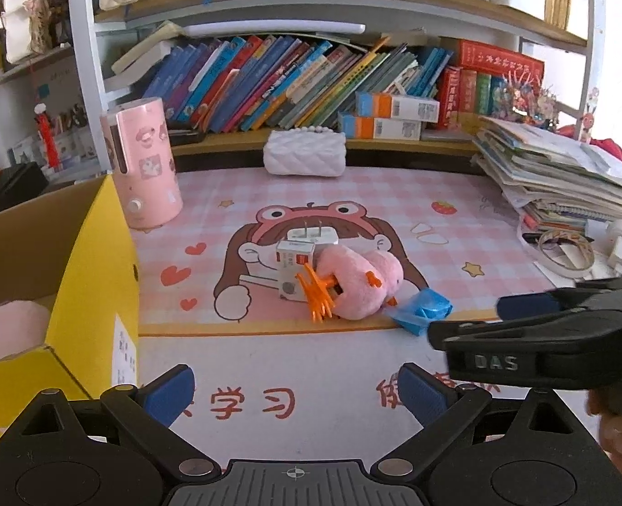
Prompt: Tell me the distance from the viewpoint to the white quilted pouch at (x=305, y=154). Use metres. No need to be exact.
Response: About 0.48 m

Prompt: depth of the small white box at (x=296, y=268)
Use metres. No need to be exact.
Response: About 0.28 m

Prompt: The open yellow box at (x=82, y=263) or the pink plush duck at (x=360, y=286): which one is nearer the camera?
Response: The open yellow box

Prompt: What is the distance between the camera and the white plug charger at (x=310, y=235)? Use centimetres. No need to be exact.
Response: About 30 cm

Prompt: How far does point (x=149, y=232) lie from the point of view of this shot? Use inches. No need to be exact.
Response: About 16 in

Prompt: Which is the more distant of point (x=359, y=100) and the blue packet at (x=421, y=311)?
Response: Point (x=359, y=100)

